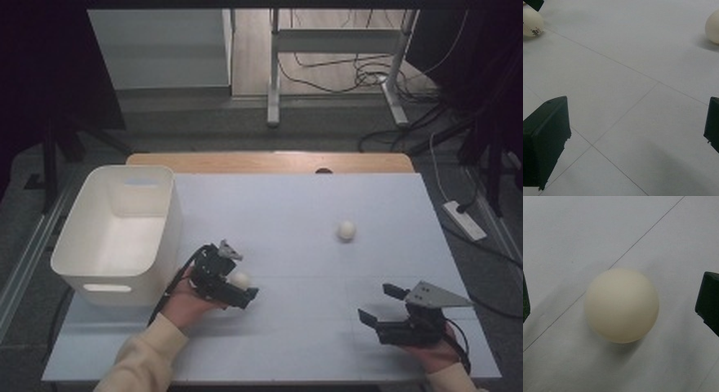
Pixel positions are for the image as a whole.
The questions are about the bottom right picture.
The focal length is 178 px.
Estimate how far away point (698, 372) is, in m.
0.11
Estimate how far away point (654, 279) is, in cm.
12.2
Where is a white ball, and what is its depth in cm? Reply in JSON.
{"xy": [622, 305], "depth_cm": 8.1}
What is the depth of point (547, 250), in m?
0.12
